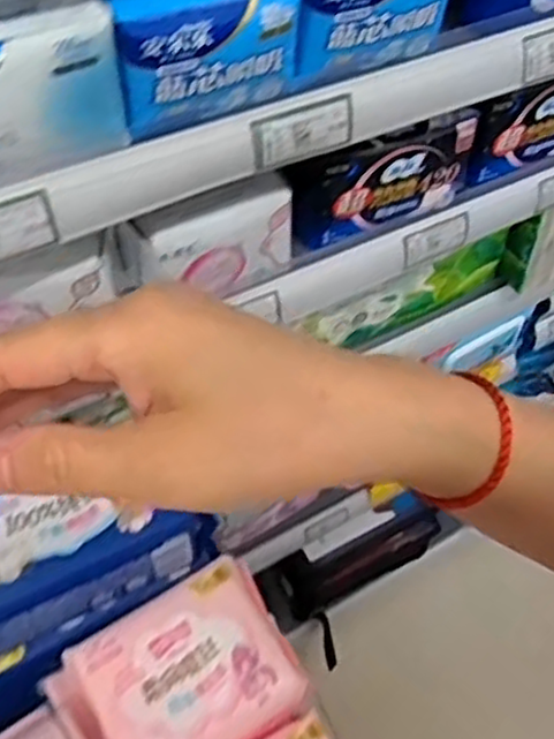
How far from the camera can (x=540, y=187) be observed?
0.704 m

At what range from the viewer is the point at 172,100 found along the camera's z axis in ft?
1.341

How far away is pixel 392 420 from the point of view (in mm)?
245

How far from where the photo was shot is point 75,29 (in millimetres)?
354

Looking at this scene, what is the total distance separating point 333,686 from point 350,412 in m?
1.240

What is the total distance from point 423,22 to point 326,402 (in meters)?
0.308

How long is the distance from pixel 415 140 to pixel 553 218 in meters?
0.238

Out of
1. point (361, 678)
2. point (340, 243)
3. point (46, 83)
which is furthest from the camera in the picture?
point (361, 678)

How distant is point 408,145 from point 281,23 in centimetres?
20.0

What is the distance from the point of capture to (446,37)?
482mm

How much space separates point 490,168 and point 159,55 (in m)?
0.373

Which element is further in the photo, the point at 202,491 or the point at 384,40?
the point at 384,40

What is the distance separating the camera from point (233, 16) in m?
0.380

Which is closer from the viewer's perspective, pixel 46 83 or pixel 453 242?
pixel 46 83

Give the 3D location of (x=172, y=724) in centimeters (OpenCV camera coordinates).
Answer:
(-5.4, 17.8, 47.0)

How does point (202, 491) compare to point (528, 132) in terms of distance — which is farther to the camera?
point (528, 132)

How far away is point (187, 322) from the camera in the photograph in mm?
236

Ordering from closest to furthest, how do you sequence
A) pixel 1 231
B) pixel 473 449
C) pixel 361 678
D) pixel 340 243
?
pixel 473 449, pixel 1 231, pixel 340 243, pixel 361 678

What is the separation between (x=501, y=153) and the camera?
0.657 meters

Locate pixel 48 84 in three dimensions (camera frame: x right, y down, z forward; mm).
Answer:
(-109, -135, 369)

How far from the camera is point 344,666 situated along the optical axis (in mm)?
1383

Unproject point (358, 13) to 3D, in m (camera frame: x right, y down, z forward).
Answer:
(0.045, -0.196, 0.418)

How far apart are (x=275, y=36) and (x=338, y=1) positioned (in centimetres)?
4.1
